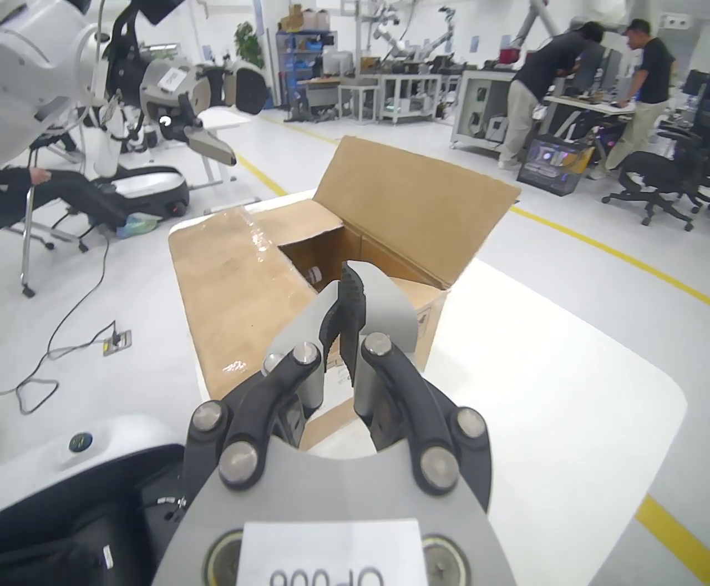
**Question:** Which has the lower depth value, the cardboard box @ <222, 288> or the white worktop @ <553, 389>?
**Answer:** the cardboard box

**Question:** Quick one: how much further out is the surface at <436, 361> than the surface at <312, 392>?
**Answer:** 312 millimeters

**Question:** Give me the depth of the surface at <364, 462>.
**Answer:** 60 millimeters

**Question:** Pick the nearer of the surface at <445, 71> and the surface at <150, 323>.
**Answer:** the surface at <150, 323>

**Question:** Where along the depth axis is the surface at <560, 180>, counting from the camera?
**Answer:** 2294 millimeters

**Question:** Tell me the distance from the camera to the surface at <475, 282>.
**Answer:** 528 millimeters

